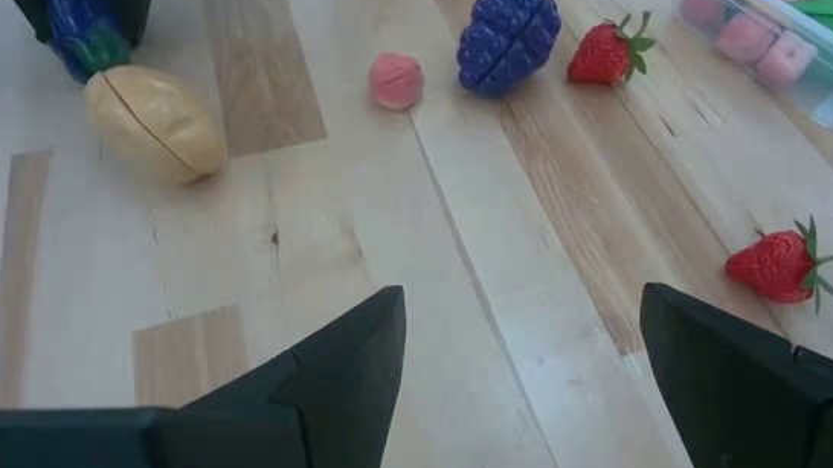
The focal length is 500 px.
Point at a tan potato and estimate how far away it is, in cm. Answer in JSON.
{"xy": [151, 121], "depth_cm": 19.4}
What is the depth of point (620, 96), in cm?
29.0
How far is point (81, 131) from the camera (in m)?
0.23
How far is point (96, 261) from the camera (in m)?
0.20
